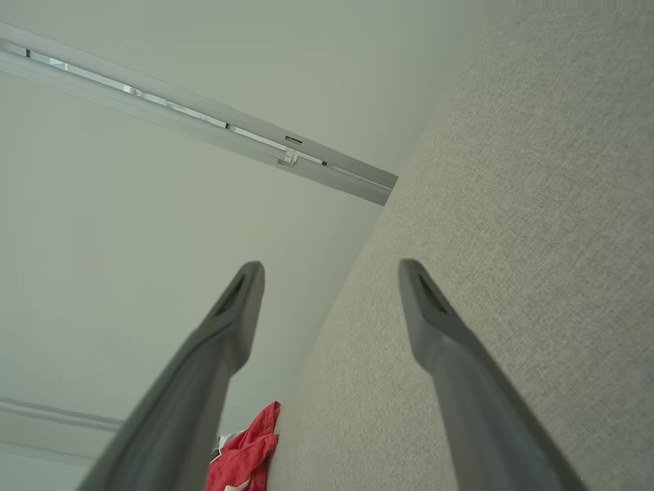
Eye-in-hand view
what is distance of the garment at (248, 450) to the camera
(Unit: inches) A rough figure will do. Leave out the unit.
22

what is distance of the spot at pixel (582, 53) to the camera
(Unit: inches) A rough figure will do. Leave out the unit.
8

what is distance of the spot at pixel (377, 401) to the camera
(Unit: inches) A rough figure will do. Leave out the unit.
12

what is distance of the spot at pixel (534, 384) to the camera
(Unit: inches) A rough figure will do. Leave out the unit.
7

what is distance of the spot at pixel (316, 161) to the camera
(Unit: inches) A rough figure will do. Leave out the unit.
28

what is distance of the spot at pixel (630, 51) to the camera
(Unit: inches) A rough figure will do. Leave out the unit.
7

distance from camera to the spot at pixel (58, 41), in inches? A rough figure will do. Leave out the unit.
22

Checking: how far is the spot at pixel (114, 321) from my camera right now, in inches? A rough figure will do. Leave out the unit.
34

